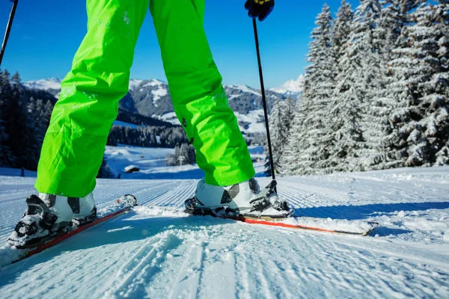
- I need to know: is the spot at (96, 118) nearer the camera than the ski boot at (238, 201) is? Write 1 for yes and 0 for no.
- 1
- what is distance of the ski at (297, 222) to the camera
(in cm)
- 97.3cm
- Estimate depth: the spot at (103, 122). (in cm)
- 95.6cm
